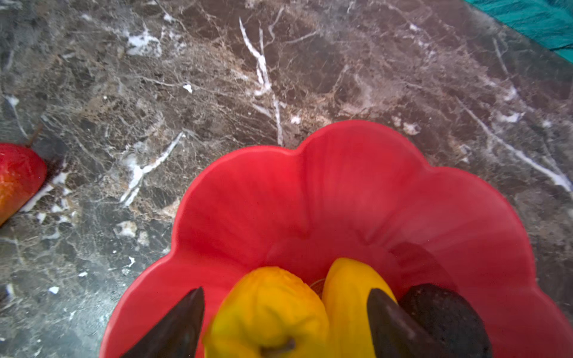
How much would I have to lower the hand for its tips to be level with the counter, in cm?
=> The drop is 6.6 centimetres.
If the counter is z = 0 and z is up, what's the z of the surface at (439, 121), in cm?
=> Its height is 0.0 centimetres.
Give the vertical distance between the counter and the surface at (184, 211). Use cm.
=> It's 5.0 centimetres up.
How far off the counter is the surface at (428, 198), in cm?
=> Its height is 3.4 centimetres.
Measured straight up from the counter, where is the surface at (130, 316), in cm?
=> It's 4.5 centimetres up.
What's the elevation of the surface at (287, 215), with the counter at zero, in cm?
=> It's 2.4 centimetres up.
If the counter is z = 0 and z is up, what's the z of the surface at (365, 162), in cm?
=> It's 4.3 centimetres up.
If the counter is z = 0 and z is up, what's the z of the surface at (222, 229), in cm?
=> It's 3.6 centimetres up.
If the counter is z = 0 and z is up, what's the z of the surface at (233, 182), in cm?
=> It's 4.5 centimetres up.
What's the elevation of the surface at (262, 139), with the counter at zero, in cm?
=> It's 0.0 centimetres up.
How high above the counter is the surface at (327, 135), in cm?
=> Its height is 5.2 centimetres.
